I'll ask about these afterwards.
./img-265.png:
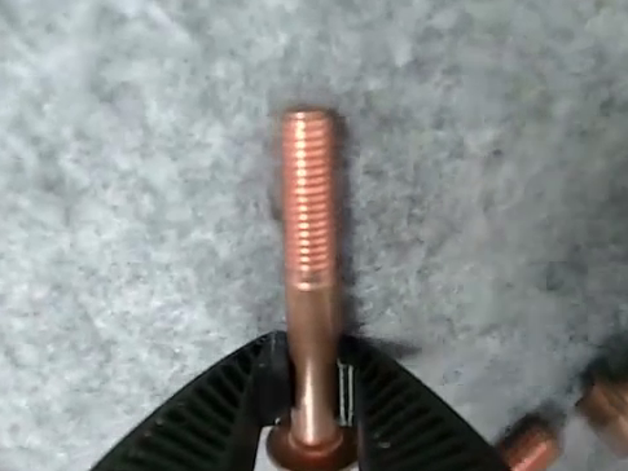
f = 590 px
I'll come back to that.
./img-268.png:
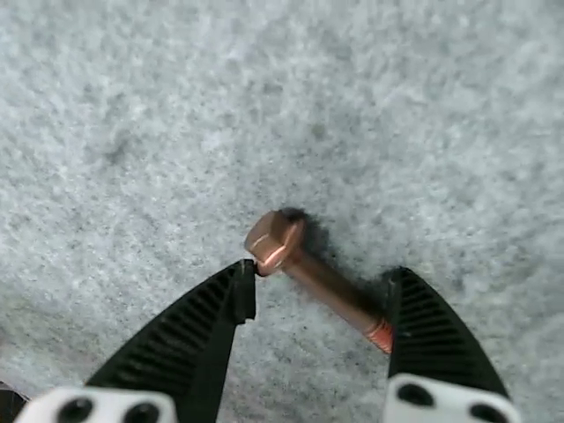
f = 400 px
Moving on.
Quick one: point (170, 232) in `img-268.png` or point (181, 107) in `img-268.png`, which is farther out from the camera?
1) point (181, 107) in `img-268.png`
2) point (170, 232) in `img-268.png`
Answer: 2
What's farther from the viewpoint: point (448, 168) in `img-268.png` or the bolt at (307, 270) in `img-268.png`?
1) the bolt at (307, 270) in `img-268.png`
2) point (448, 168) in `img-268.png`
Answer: 1
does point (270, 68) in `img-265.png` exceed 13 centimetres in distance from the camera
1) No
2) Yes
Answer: 1
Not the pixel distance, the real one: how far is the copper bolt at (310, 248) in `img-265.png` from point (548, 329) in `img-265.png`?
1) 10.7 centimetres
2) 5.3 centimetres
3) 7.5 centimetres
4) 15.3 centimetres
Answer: 2
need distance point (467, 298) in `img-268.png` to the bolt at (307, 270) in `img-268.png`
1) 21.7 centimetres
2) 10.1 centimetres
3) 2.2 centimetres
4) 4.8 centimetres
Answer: 4
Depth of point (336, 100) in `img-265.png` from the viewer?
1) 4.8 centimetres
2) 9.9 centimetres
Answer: 2
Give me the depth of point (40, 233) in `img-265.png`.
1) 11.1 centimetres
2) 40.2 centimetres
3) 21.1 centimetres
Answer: 1
